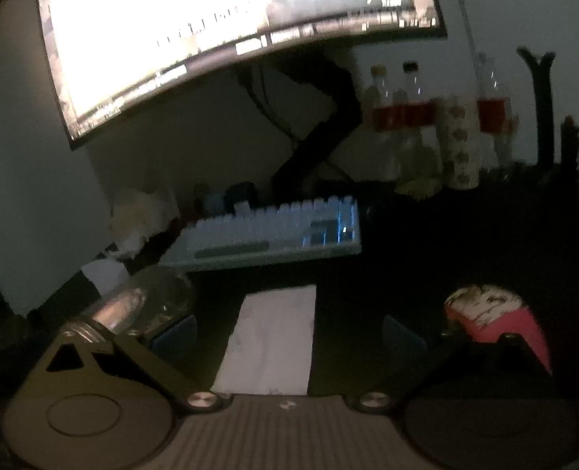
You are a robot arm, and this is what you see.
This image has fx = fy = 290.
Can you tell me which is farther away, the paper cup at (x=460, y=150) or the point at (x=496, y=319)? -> the paper cup
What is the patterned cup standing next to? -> Clear bottles with red labels
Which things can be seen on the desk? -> Monitor, keyboard, bottles, patterned cup, white rectangle, red-and-white object
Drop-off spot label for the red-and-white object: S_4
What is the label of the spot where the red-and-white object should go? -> The red-and-white object should go to the spot labelled S_4.
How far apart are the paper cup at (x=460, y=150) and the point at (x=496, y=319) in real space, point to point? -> about 33.7 centimeters
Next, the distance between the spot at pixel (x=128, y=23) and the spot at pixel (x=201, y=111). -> about 30.8 centimeters
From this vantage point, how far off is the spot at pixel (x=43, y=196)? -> about 77.8 centimeters
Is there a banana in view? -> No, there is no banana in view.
